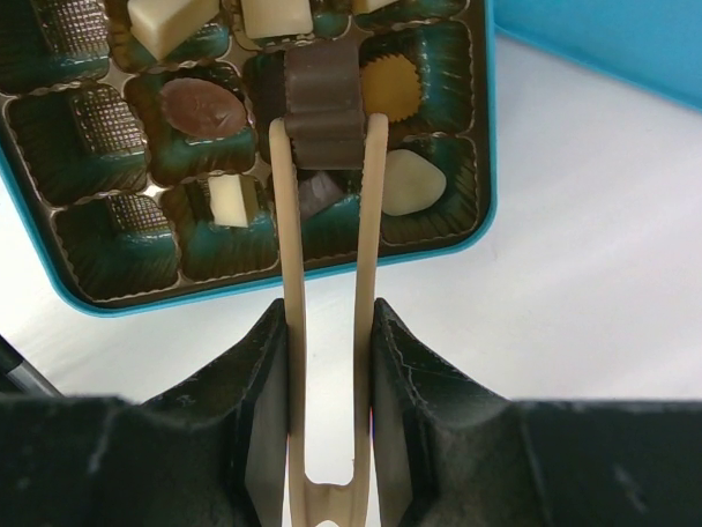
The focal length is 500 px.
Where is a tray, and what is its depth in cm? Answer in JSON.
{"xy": [61, 79], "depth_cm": 19.1}
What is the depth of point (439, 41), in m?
0.192
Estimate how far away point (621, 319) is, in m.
0.308
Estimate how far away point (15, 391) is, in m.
0.287
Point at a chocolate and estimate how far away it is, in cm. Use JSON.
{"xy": [203, 111], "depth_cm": 20.0}
